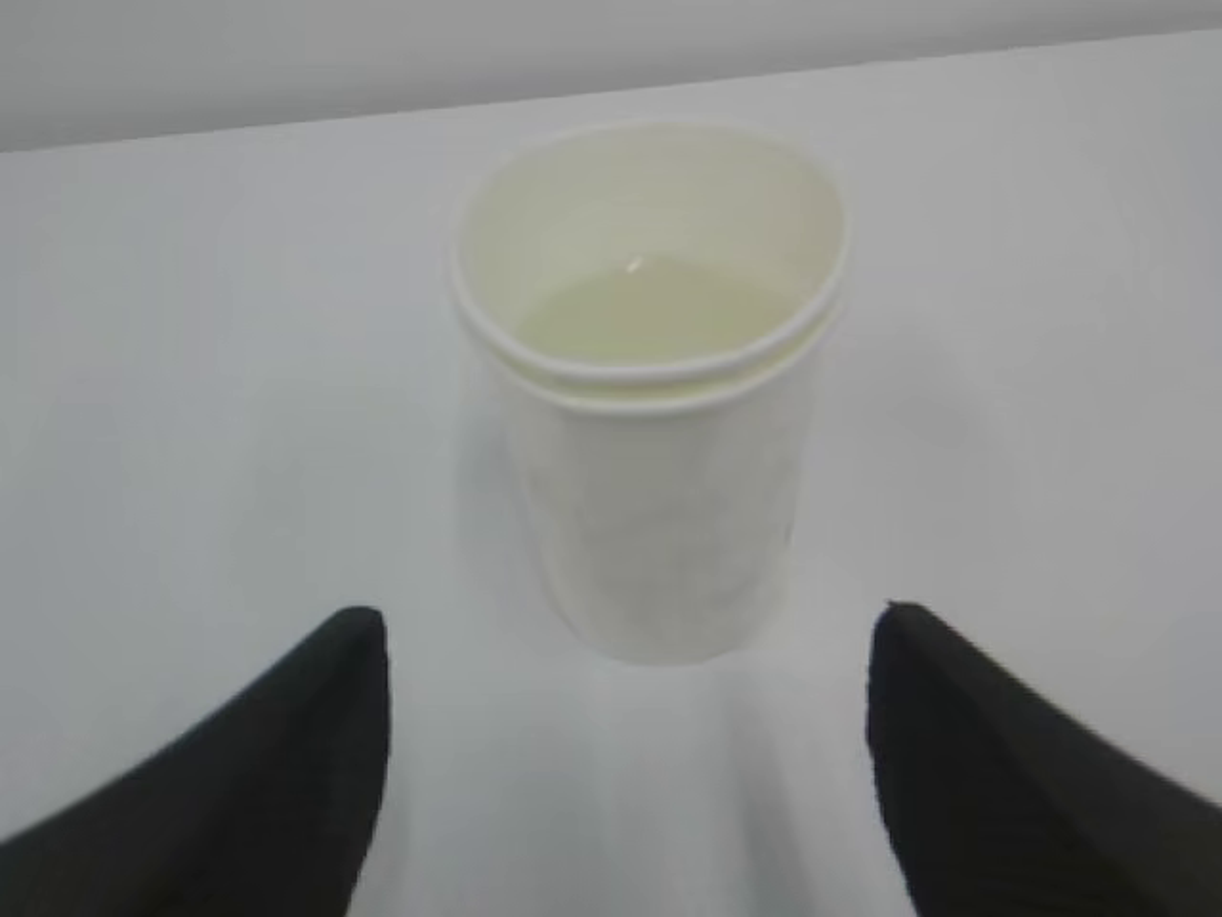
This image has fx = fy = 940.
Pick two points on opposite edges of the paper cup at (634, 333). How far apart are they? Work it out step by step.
Real size ≈ 10.3 cm
Edge pixels: (575, 628), (677, 125)
Size in pixels = √((677 − 575)² + (628 − 125)²) = 513 px
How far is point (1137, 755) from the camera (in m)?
0.169
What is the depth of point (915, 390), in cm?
24.9
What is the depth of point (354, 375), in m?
0.274
